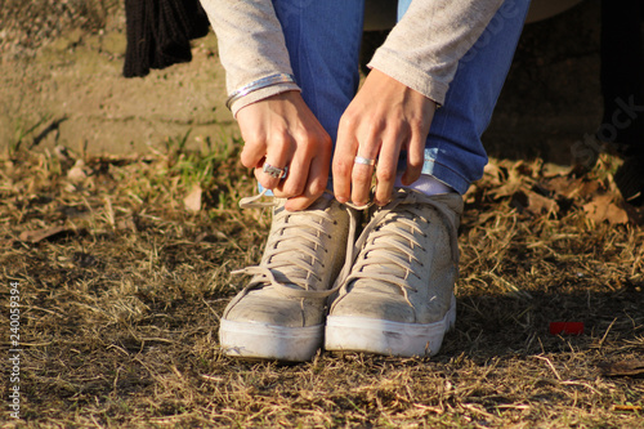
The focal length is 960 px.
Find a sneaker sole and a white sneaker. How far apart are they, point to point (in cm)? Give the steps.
Sneaker sole: pixel (387, 335), depth ≈ 75.9 cm
White sneaker: pixel (401, 280), depth ≈ 79.7 cm
Offset across the image ≈ 4.4 cm
Depth offset = 79.7 − 75.9 = 3.8 cm
Total distance = √(offset across the image² + depth offset²) = √(4.4² + 3.8²) = 5.8 cm
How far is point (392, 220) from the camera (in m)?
0.839
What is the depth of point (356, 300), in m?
0.773
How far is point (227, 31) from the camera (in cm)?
82.8
